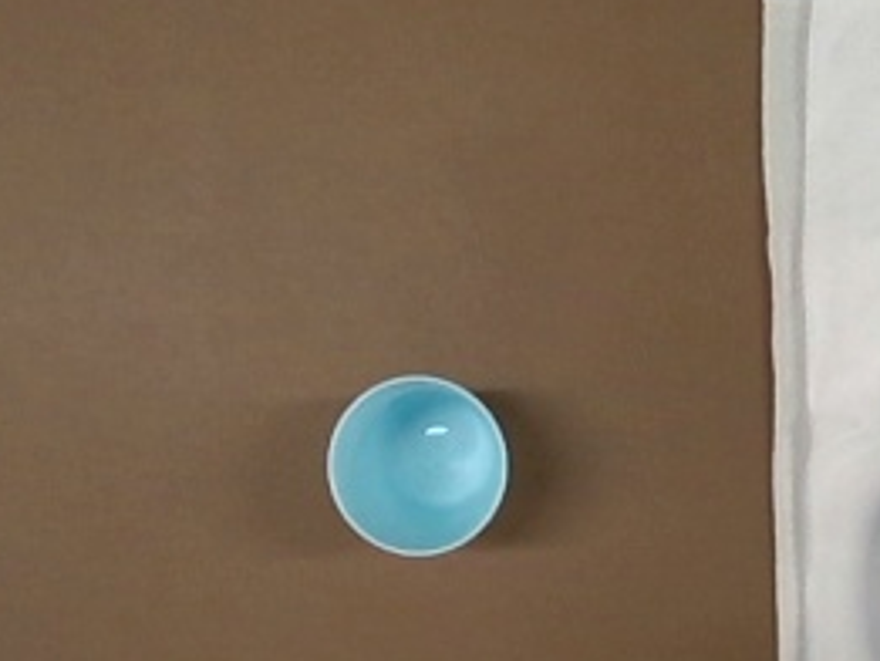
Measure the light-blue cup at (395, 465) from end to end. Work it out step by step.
Physical size ~ 8.1 cm
Endpoints: (328, 465), (507, 465)
Size in pixels = 507 - 328 = 179 px
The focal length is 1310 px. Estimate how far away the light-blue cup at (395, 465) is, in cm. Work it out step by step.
Distance = focal length * physical size / size in pixels = 1310 * 8.1 / 179 = 59.3 cm
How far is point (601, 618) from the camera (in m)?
0.645
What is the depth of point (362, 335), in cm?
63.4
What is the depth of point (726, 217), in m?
0.631
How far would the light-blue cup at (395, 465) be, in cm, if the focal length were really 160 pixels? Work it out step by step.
Distance = focal length * physical size / size in pixels = 160 * 8.1 / 179 = 7.2 cm
